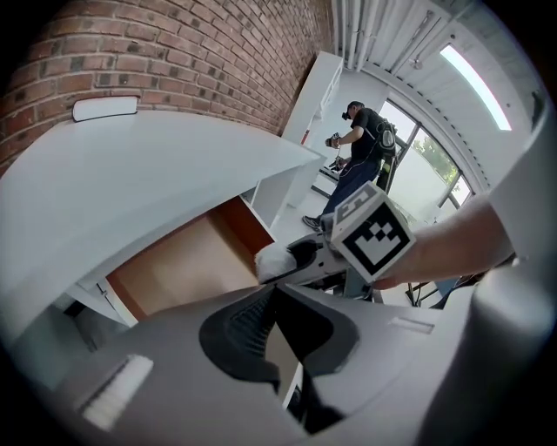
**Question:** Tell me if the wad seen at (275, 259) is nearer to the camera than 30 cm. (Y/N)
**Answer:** Y

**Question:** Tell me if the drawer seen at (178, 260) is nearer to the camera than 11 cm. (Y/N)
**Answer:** N

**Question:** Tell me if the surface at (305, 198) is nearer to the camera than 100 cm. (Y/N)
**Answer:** N

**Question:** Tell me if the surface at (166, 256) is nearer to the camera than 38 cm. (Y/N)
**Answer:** Y

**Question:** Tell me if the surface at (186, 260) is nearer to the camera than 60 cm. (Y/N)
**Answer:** Y

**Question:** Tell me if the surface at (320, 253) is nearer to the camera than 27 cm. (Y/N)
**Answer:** Y

